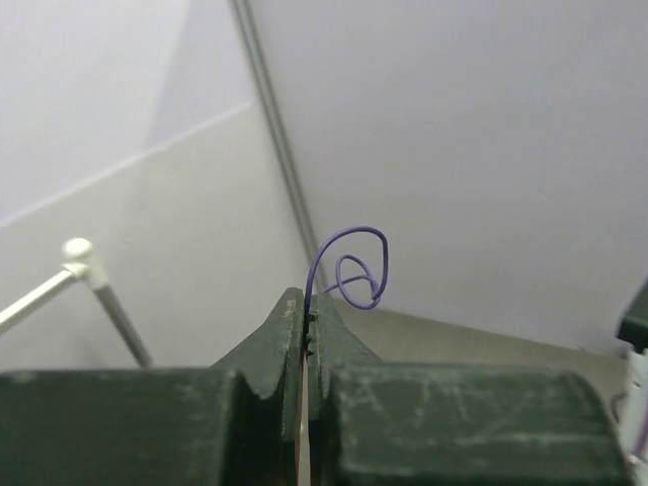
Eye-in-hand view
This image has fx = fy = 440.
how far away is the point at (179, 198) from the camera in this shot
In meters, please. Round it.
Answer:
Around 0.84 m.
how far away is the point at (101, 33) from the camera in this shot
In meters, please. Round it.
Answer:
Around 0.68 m.
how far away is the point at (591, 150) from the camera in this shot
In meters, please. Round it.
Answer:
Around 0.72 m.
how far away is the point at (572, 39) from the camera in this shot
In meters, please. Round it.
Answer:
Around 0.66 m.
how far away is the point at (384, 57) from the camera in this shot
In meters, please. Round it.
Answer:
Around 0.82 m.
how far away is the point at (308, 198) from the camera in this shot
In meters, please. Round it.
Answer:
Around 1.10 m.
